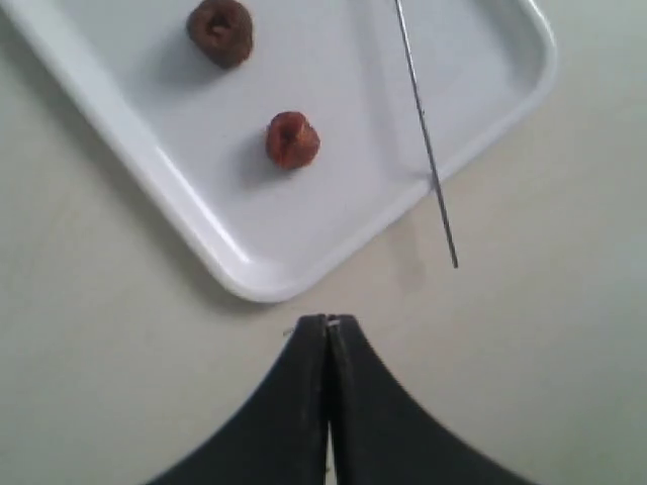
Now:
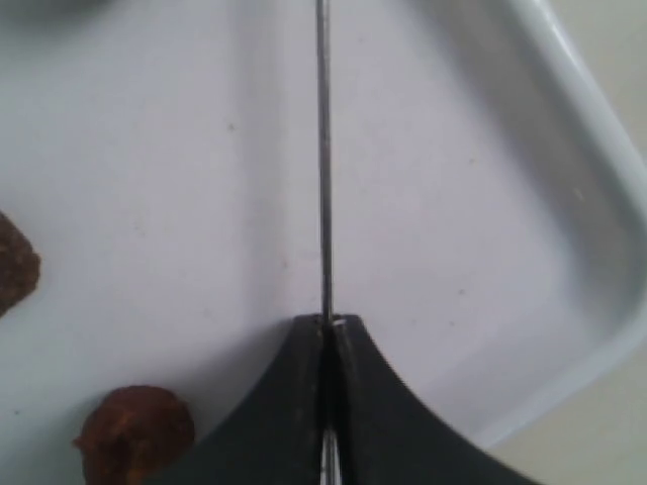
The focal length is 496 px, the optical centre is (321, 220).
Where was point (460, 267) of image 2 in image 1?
[475, 60]
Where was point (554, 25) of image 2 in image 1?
out of view
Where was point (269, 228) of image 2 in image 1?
[376, 38]
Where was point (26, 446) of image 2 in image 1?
[244, 166]
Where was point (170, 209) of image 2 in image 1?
[328, 27]
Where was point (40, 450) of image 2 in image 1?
[251, 169]
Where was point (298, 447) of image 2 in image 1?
on the gripper
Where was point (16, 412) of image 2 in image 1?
[241, 145]
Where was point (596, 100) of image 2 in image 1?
out of view
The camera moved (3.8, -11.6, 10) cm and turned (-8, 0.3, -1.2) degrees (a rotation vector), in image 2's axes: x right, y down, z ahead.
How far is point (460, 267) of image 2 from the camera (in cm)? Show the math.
In image 1: (475, 60)
Lens distortion: small
Without the rotation = (475, 60) rotated by (8, -0.3, 1.2) degrees = (485, -17)
Parallax in y = -17 − 267 = -284 px
Pixels from centre = -17 − 220 = -237 px
Depth = (focal length × move down − pixels from centre × move ahead) / parallax = (496 × (-11.6) − (-237) × 10) / (-284) = (-5753.6 − (-2370)) / (-284) = -3383.6 / (-284) = 11.9 cm
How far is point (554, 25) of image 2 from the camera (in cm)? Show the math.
In image 1: out of view, so can't triangulate
Depth by eye ≈ 10.1 cm
